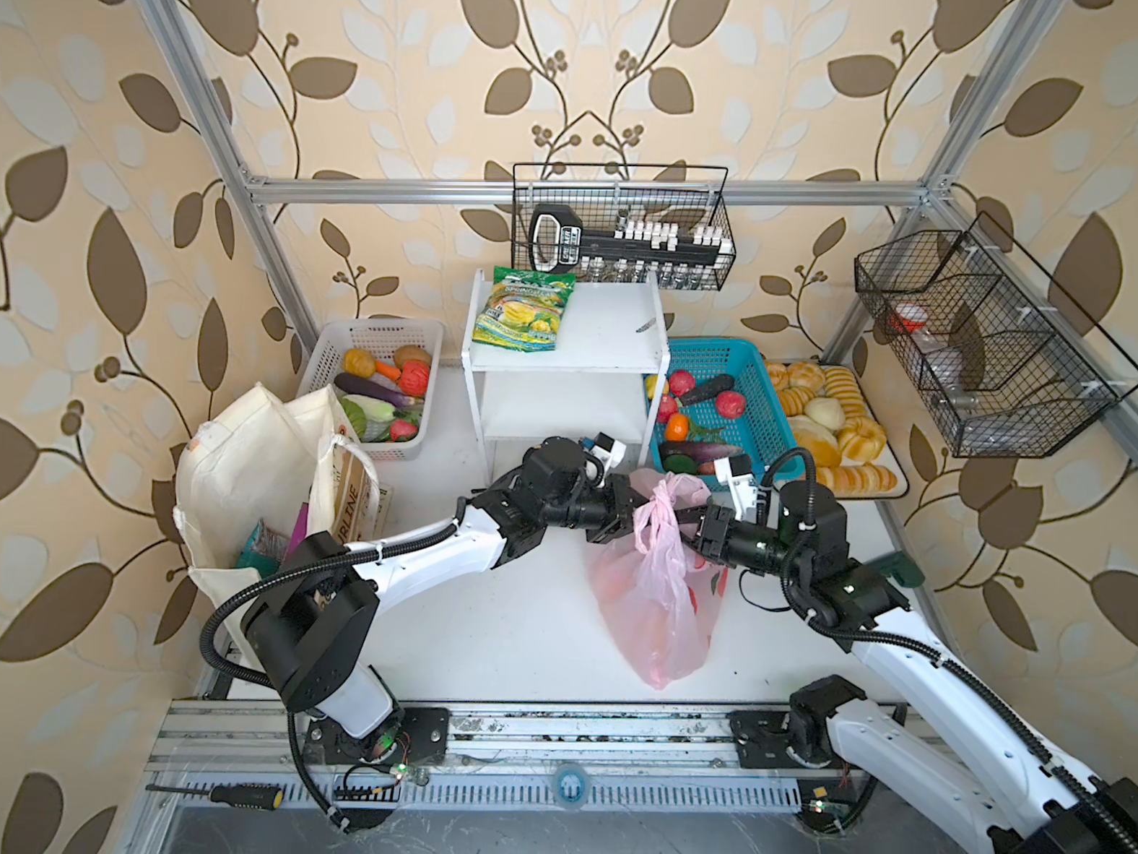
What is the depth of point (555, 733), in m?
0.761
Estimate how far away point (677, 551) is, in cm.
68.9
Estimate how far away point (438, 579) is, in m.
0.541
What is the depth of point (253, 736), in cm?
77.1
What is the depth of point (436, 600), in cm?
113.1
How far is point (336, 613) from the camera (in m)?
0.436
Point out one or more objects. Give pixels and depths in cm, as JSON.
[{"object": "red tomato", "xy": [414, 373], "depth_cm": 109.3}, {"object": "green cabbage", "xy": [359, 422], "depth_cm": 103.7}, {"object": "brown potato", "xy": [364, 364], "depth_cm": 114.0}, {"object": "small orange persimmon", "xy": [677, 423], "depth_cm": 104.3}]
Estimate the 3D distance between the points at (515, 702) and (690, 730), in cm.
25.4
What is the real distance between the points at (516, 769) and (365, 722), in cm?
24.3
